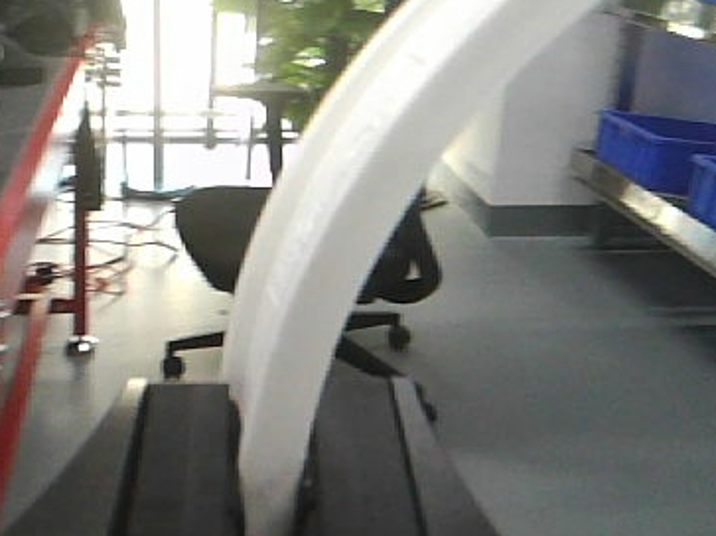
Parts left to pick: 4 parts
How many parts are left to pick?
4 parts
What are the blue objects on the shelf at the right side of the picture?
Blue plastic bins
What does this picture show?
A gripper holds a curved white piece in a bright indoor workspace with furniture and storage around it.
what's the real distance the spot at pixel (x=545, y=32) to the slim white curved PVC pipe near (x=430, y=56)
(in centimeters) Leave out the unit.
1
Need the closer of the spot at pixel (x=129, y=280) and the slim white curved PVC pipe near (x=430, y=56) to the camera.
slim white curved PVC pipe near (x=430, y=56)
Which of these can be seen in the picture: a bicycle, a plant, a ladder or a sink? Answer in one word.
Plant
